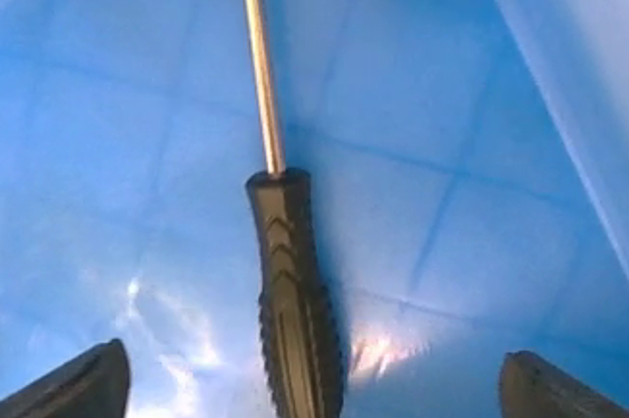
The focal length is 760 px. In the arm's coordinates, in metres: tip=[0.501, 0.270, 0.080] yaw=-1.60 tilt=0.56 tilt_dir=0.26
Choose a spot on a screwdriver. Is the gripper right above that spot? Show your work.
Screwdriver: pixel (301, 351)
Going straight down, the gripper lands at: (350, 274)
Error right in the picture ≈ -0.011 m
Error up in the picture ≈ -0.016 m
Picture right, in the arm's axes = (cos(yaw), sin(yaw)) = (cos(-1.60), sin(-1.60)) = (-0.029, -1.000)
Picture up, in the arm's axes = (-sin(yaw), cos(yaw)) = (1.000, -0.029)
Move = error right · picture right + error up · picture up = -0.011 · (-0.029, -1.000) + (-0.016) · (1.000, -0.029) = (-0.016, 0.011) m
Goal = tip + move = (0.501, 0.270) + (-0.016, 0.011) = (0.485, 0.281) m
Length of the move = √((-0.016)² + 0.011²) = 0.019 m
Lined up (within 0.02 m)? 0.019 < 0.02, so yes
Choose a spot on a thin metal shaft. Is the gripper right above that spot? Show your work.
Thin metal shaft: pixel (274, 162)
Going straight down, the gripper lands at: (350, 274)
Error right in the picture ≈ -0.018 m
Error up in the picture ≈ 0.030 m
Picture right, in the arm's axes = (cos(yaw), sin(yaw)) = (cos(-1.60), sin(-1.60)) = (-0.029, -1.000)
Picture up, in the arm's axes = (-sin(yaw), cos(yaw)) = (1.000, -0.029)
Move = error right · picture right + error up · picture up = -0.018 · (-0.029, -1.000) + 0.030 · (1.000, -0.029) = (0.031, 0.017) m
Goal = tip + move = (0.501, 0.270) + (0.031, 0.017) = (0.532, 0.287) m
Length of the move = √(0.031² + 0.017²) = 0.035 m
Lined up (within 0.02 m)? 0.035 ≥ 0.02, so no
